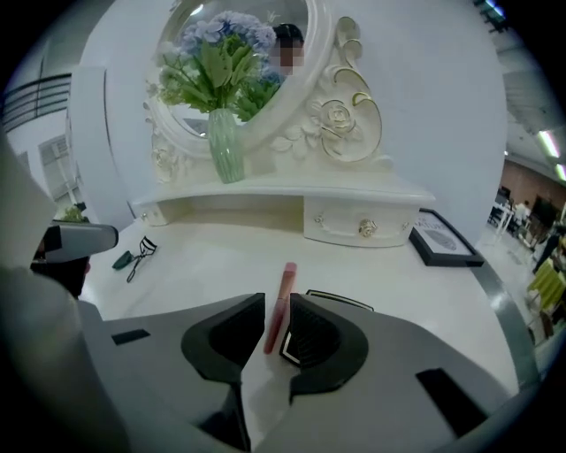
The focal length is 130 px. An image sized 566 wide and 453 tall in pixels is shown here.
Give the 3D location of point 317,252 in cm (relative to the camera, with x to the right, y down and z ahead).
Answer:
(5.2, 3.6, 18.8)

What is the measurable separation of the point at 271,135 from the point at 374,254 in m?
0.281

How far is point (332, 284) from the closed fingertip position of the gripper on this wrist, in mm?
75

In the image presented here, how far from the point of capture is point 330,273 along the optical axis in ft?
0.502

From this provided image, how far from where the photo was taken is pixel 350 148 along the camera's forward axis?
210mm

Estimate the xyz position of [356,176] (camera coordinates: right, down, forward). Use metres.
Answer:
(0.130, -0.089, 0.206)

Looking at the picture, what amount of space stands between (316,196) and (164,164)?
0.475 metres

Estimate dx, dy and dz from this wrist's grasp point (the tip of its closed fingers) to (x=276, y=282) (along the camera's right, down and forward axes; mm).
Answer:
(1, 11, 44)

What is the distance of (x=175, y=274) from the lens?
0.165 m

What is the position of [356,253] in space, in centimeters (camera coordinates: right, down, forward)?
(10.8, 3.7, 17.5)

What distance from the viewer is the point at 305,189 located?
0.160m

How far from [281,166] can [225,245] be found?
0.195 meters

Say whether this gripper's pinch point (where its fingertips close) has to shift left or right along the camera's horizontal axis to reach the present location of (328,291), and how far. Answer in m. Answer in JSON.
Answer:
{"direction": "right", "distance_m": 0.058}

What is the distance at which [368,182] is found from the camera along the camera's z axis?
172 mm

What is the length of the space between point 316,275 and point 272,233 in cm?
11.5

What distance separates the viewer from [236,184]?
20.9 centimetres

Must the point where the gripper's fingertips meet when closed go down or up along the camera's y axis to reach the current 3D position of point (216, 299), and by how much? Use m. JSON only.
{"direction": "down", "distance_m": 0.029}

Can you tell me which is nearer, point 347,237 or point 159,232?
point 347,237

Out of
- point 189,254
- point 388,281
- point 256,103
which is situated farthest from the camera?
point 256,103

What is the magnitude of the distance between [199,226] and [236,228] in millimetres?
106

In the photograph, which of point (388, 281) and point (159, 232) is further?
point (159, 232)

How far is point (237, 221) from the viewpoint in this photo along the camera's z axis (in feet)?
0.965

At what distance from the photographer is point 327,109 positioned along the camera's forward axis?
0.182m

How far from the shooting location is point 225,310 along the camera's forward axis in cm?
6.8

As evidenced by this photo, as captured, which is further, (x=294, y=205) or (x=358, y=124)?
(x=294, y=205)

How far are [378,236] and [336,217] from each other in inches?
2.68

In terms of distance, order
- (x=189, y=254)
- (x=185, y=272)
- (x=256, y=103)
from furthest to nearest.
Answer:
(x=256, y=103) > (x=189, y=254) > (x=185, y=272)
